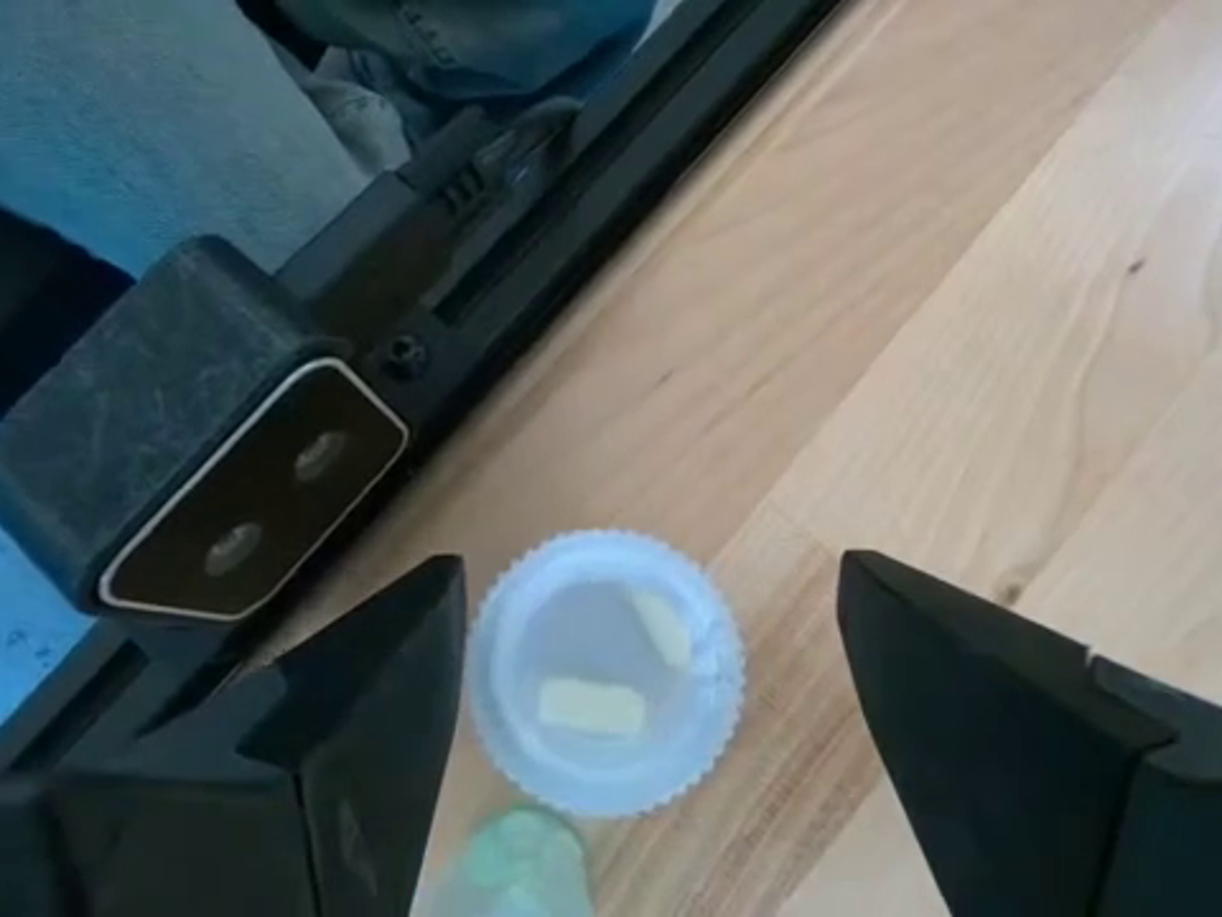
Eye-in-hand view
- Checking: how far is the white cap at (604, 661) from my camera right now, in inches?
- 3.6 in
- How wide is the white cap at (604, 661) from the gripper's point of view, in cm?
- 3.1 cm
